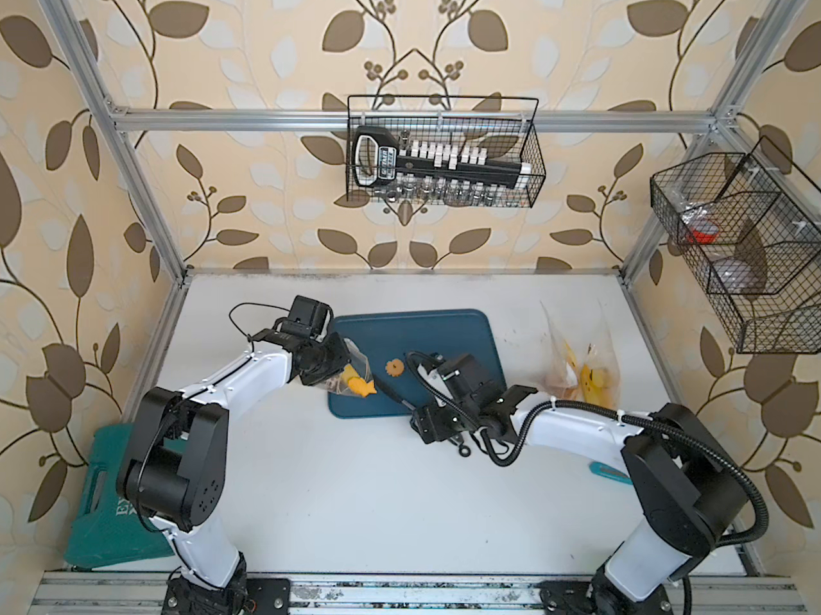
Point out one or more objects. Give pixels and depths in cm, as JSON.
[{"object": "aluminium base rail", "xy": [474, 612], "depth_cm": 75.2}]
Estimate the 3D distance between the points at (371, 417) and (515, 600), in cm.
39.7
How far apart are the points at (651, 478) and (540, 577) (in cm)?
42.2
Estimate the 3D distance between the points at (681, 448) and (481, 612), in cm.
43.2
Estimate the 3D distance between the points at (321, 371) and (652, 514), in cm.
51.9
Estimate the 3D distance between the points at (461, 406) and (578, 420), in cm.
23.2
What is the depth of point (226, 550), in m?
0.633
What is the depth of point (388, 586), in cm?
78.3
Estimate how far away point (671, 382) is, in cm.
107.2
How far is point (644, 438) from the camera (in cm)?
50.1
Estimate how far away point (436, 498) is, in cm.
86.3
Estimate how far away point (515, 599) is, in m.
0.761
